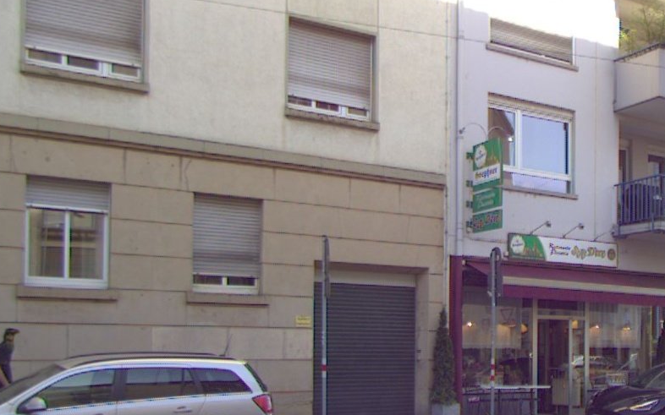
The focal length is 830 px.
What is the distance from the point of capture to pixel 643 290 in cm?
1756

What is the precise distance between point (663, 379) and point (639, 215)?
535cm

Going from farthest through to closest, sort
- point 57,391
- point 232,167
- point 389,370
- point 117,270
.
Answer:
point 389,370, point 232,167, point 117,270, point 57,391

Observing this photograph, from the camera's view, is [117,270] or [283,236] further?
[283,236]

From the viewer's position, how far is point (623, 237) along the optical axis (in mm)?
18613

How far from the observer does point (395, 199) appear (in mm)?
16286

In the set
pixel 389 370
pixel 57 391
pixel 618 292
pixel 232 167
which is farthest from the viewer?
pixel 618 292

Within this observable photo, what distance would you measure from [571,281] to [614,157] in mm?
3652

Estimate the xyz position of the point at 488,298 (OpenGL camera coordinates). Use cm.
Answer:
(339, -187, -1785)

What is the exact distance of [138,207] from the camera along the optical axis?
14.3 metres

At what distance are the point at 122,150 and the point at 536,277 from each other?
25.9 ft

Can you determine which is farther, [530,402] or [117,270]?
[530,402]

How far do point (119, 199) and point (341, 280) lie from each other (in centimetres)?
418

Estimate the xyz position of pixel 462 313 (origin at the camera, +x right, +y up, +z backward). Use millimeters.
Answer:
(2721, -2097, -17283)

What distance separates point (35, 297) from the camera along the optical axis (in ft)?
44.5

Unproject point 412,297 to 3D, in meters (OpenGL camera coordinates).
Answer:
(1.58, -1.69, -16.48)

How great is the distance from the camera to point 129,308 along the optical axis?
14071 mm

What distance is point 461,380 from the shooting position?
16.7 m

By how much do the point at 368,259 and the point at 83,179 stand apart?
16.4 ft

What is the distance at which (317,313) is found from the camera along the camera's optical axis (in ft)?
44.1

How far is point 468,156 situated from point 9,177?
8145 mm

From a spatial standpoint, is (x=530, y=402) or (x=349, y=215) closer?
(x=349, y=215)

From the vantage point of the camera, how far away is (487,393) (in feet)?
48.0
